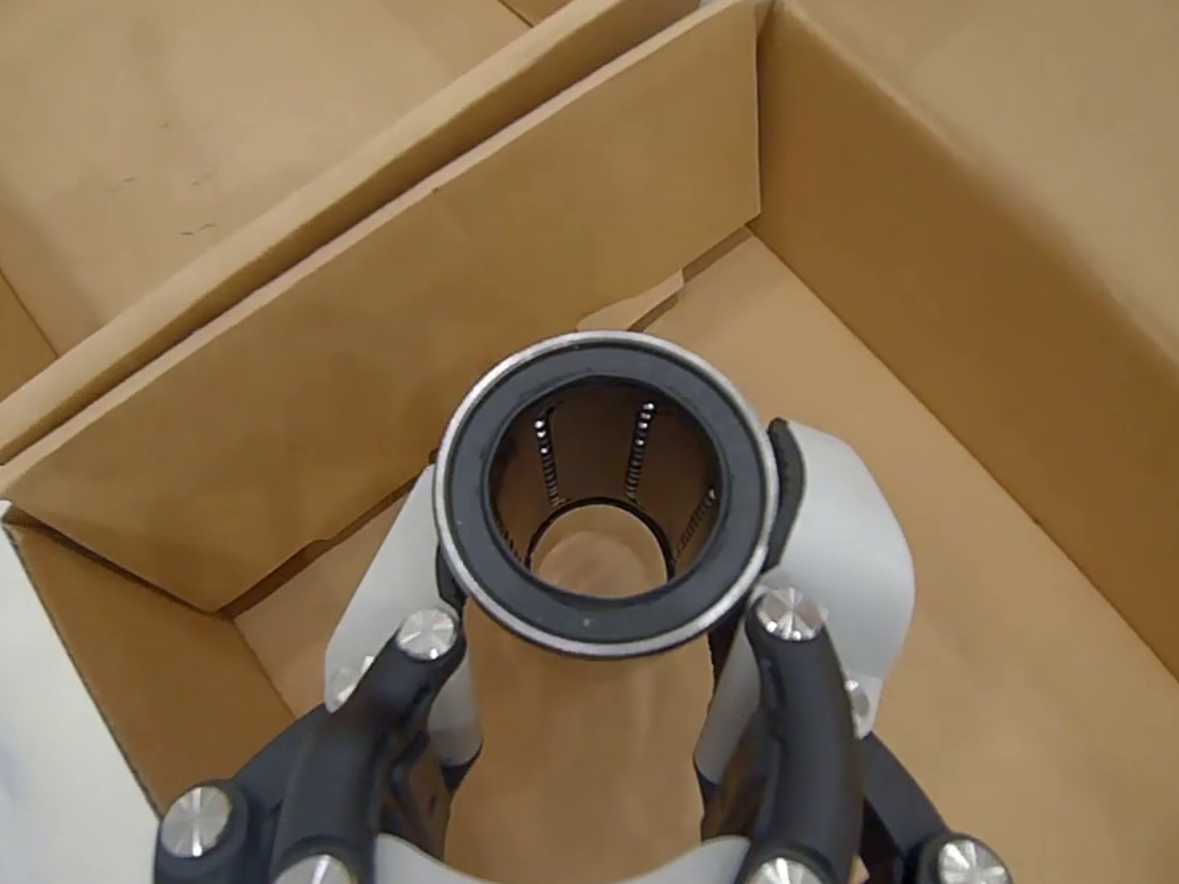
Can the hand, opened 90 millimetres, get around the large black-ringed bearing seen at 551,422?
yes
